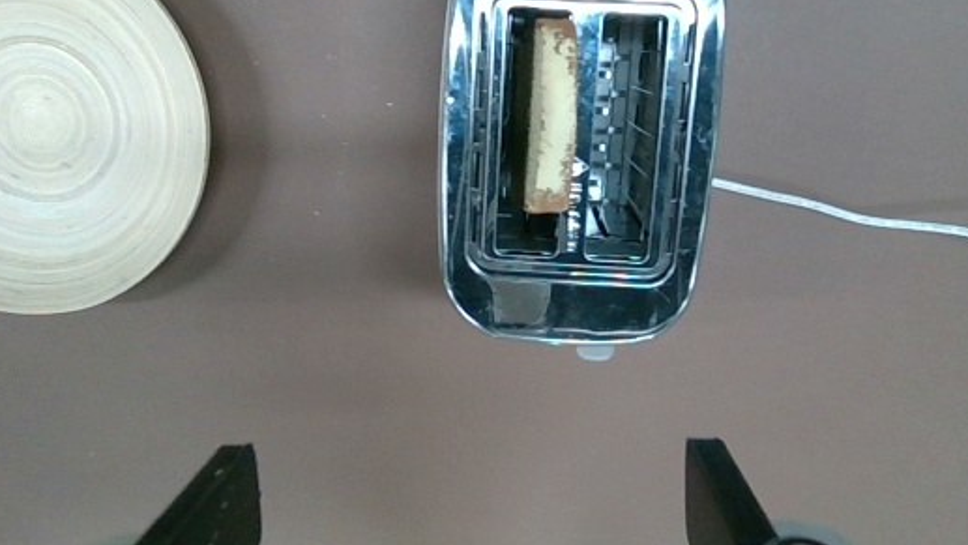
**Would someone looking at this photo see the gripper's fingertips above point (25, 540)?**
yes

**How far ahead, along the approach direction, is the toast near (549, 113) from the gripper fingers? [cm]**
20.7

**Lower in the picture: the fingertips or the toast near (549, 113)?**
the fingertips

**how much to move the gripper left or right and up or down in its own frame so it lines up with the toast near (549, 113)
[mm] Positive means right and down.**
[27, -75]

